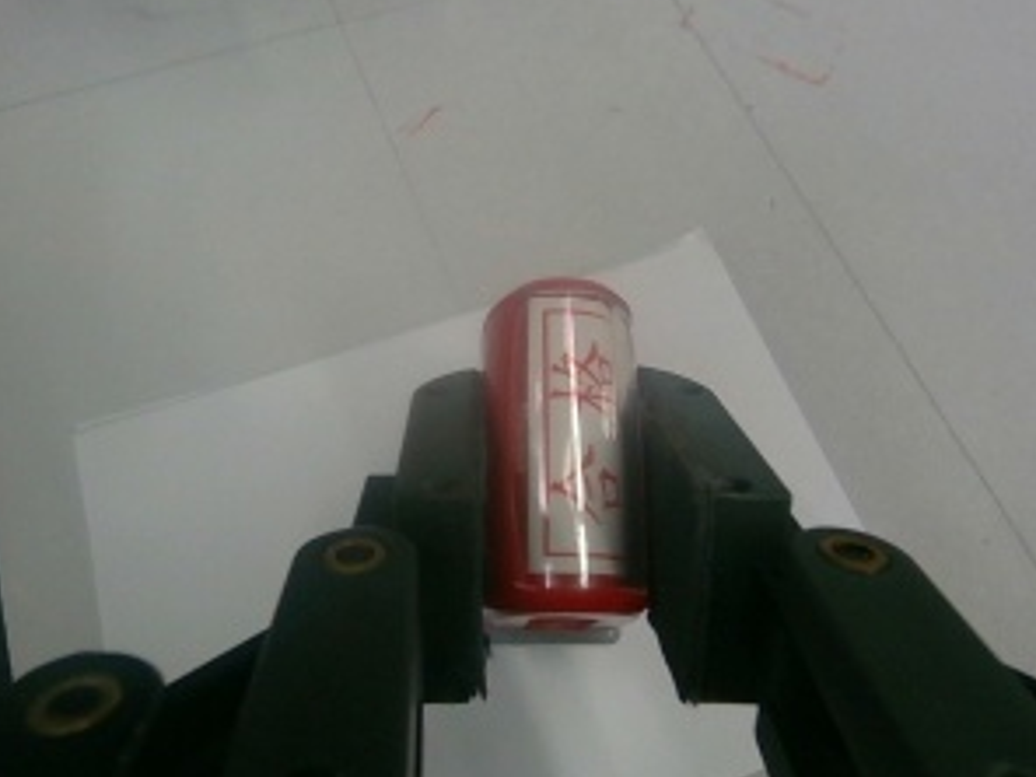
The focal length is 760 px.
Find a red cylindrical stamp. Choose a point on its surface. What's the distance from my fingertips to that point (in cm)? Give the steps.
Where the fingertips would meet: pixel (548, 435), depth ≈ 11.2 cm
Red cylindrical stamp: pixel (565, 586), depth ≈ 8.3 cm
Forward = object depth − fingertip depth = 8.3 − 11.2 = -2.9 cm
Right of the fingertips ≈ 0.0 cm
Down from the fingertips ≈ 1.5 cm
Distance = √(forward² + right² + down²) = √((-2.9)² + 0.0² + 1.5²) = 3.3 cm
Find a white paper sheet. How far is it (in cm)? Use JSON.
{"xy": [225, 470], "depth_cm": 15.8}
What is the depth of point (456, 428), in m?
0.09
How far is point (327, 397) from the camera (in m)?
0.17
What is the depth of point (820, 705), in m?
0.06
